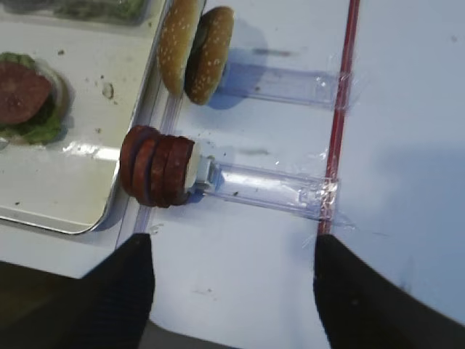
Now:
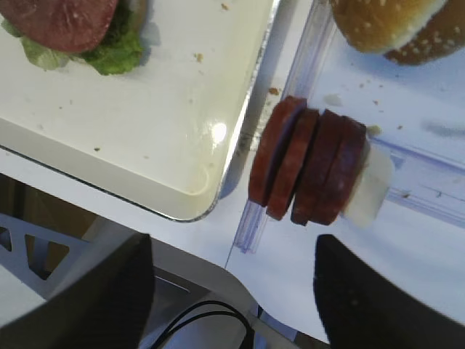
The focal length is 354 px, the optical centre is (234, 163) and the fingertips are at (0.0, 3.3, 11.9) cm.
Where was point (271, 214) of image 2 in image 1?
[136, 192]
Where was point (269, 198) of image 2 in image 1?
[133, 178]
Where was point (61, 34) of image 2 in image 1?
[8, 113]
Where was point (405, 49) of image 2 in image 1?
[195, 88]
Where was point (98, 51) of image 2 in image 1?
[29, 128]
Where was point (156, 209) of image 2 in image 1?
[56, 228]
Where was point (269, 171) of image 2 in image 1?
[130, 161]
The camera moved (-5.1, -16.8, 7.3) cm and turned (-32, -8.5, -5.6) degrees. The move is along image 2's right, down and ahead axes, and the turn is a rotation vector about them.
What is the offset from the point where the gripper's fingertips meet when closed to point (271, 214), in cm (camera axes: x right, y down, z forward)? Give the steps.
Match in image 1: (136, 192)
Lens distortion: small
Without the rotation = (136, 192) rotated by (32, 8.5, 5.6) degrees = (191, -26)
Disparity in y = -26 − 214 = -240 px
Pixels from centre = -26 − 163 = -189 px
Depth = (focal length × move down − pixels from centre × move ahead) ÷ disparity = (354 × (-16.8) − (-189) × 7.3) ÷ (-240) = (-5947.2 − (-1379.7)) ÷ (-240) = -4567.5 ÷ (-240) = 19.0 cm
Right of the camera = (x − centre x) × depth ÷ focal length = (271 − 234) × 19.0 ÷ 354 = 2.0 cm
Down from the camera = (y − centre y) × depth ÷ focal length = (214 − 163) × 19.0 ÷ 354 = 2.7 cm
Offset = (right, down, depth) − fingertips = (2.0, 2.7, 19.0) − (0.0, 3.3, 11.9) = (2.0, -0.6, 7.1) cm
If I closed now, would that point be between the fingertips? no
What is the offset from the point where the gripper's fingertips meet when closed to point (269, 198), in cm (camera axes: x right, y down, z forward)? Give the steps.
Match in image 1: (133, 178)
Lens distortion: small
Without the rotation = (133, 178) rotated by (32, 8.5, 5.6) degrees = (188, -44)
Disparity in y = -44 − 198 = -242 px
Pixels from centre = -44 − 163 = -207 px
Depth = (focal length × move down − pixels from centre × move ahead) ÷ disparity = (354 × (-16.8) − (-207) × 7.3) ÷ (-242) = (-5947.2 − (-1511.1)) ÷ (-242) = -4436.1 ÷ (-242) = 18.3 cm
Right of the camera = (x − centre x) × depth ÷ focal length = (269 − 234) × 18.3 ÷ 354 = 1.8 cm
Down from the camera = (y − centre y) × depth ÷ focal length = (198 − 163) × 18.3 ÷ 354 = 1.8 cm
Offset = (right, down, depth) − fingertips = (1.8, 1.8, 18.3) − (0.0, 3.3, 11.9) = (1.8, -1.5, 6.4) cm
If I closed now, would that point be between the fingertips? no
